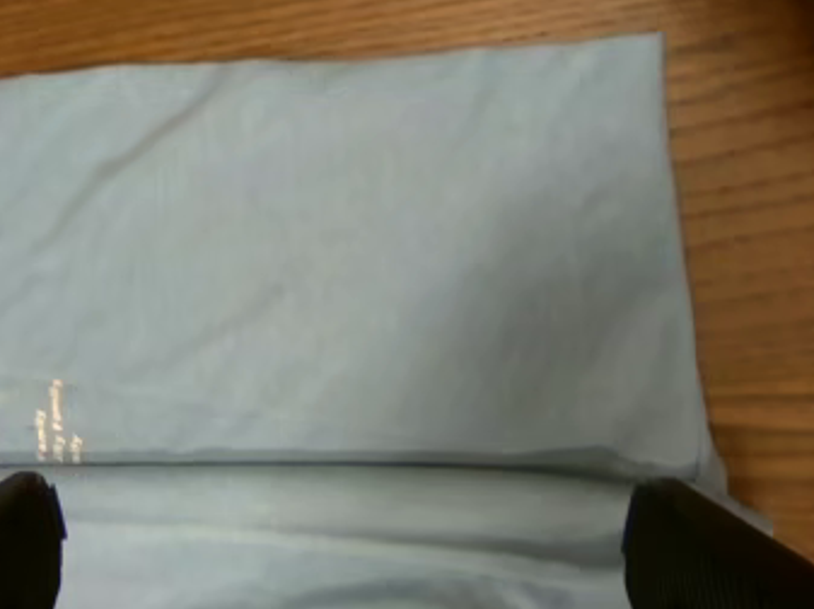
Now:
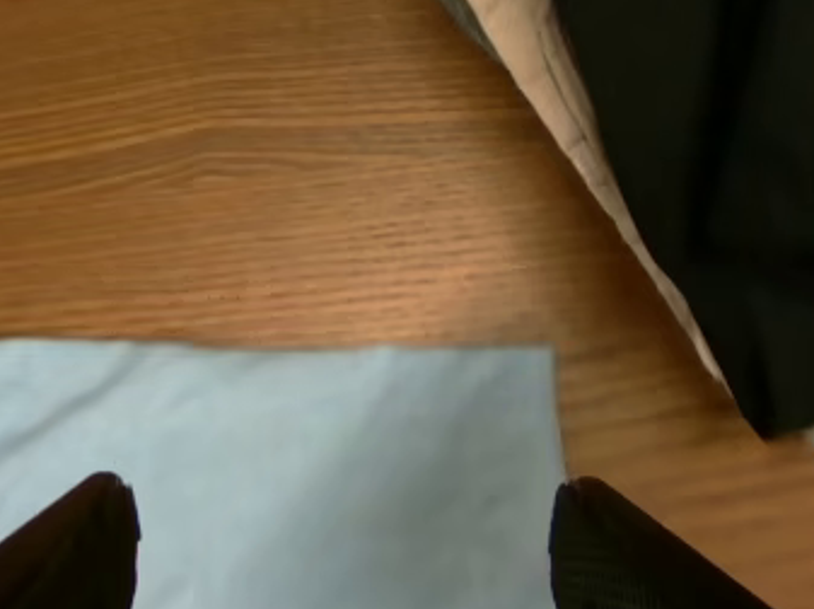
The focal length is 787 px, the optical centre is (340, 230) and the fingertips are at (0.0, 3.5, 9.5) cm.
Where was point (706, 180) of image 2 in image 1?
out of view
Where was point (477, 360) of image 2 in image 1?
[577, 55]
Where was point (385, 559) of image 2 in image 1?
[482, 259]
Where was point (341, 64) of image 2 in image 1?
out of view
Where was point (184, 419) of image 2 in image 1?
[274, 134]
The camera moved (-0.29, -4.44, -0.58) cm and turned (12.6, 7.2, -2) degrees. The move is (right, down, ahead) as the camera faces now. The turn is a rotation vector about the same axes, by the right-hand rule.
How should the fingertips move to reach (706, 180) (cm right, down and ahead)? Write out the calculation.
In image 1: out of view, so can't triangulate
Estimated depth: about 17.8 cm
Right of the camera = (x - centre x) * depth / focal length = (706 - 340) * 17.8 / 787 = 8.3 cm
Down from the camera = (y - centre y) * depth / focal length = (180 - 230) * 17.8 / 787 = -1.1 cm
Offset = (right, down, depth) - fingertips = (8.3, -1.1, 17.8) - (0.0, 3.5, 9.5) = (8.3, -4.6, 8.3) cm
Between the fingers? no
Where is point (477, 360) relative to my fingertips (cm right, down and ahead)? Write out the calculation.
In image 1: (577, 55)
Lens distortion: small
Corrected for the turn = (577, 55) rotated by (-12.6, -7.2, 2) degrees = (471, 240)
Shift in y = 240 - 360 = -120 px
Pixels from centre = 240 - 230 = 10 px
Depth = (focal length * move down - pixels from centre * move ahead) / shift = (787 * (-4.44) - 10 * (-0.58)) / (-120) = (-3494.28 - (-5.8)) / (-120) = -3488.48 / (-120) = 29.1 cm
Right of the camera = (x - centre x) * depth / focal length = (477 - 340) * 29.1 / 787 = 5.1 cm
Down from the camera = (y - centre y) * depth / focal length = (360 - 230) * 29.1 / 787 = 4.8 cm
Offset = (right, down, depth) - fingertips = (5.1, 4.8, 29.1) - (0.0, 3.5, 9.5) = (5.1, 1.3, 19.6) cm
Between the fingers? no
